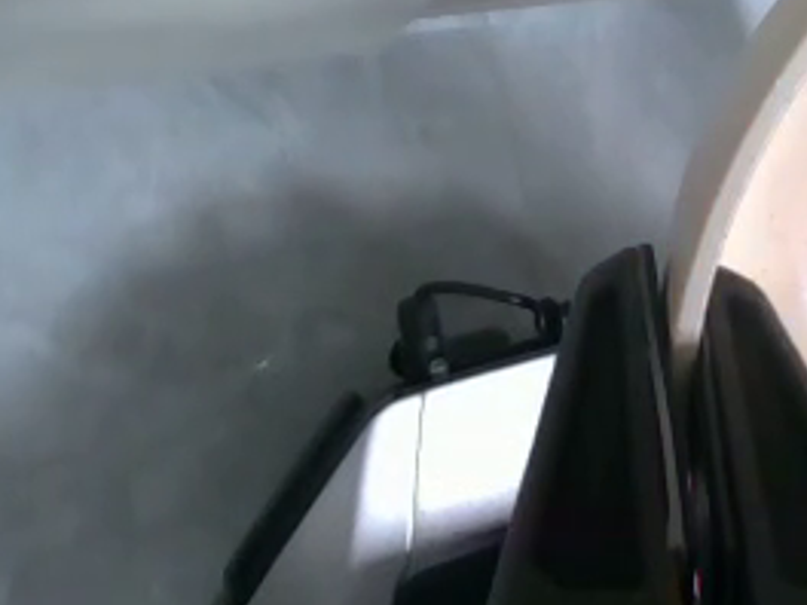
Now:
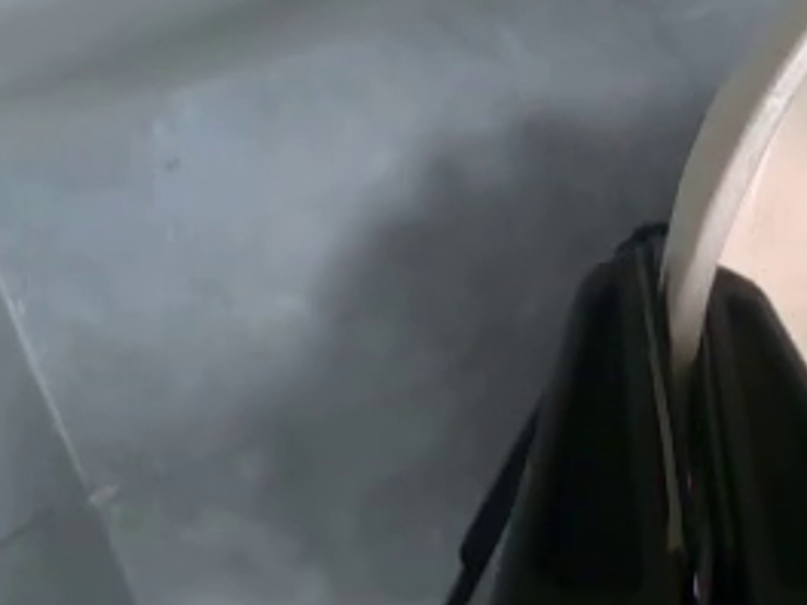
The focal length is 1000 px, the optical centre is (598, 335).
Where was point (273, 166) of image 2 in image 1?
[26, 196]
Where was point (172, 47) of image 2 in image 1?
[16, 59]
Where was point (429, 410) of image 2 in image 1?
[162, 459]
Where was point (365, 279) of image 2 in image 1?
[111, 321]
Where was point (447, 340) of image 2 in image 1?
[190, 390]
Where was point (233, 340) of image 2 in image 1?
out of view
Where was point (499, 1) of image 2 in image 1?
[282, 77]
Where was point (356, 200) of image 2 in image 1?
[112, 241]
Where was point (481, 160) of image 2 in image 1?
[246, 220]
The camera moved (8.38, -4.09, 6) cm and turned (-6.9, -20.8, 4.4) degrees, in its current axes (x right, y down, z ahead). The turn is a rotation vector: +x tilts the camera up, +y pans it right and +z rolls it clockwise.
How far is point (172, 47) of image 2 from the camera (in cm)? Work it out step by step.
In image 1: (16, 59)
Lens distortion: small
Corrected for the turn = (16, 59) rotated by (6.9, 20.8, -4.4) degrees = (400, -2)
Disparity in x = 400 − 172 = 228 px
Pixels from centre = 400 − 598 = -198 px
Depth = (focal length × move right − pixels from centre × move ahead) ÷ disparity = (1000 × 8.38 − (-198) × 6) ÷ 228 = (8380 − (-1188)) ÷ 228 = 9568 ÷ 228 = 42.0 cm
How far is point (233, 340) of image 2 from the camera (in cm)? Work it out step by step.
In image 1: out of view, so can't triangulate
Depth by eye ≈ 66.7 cm
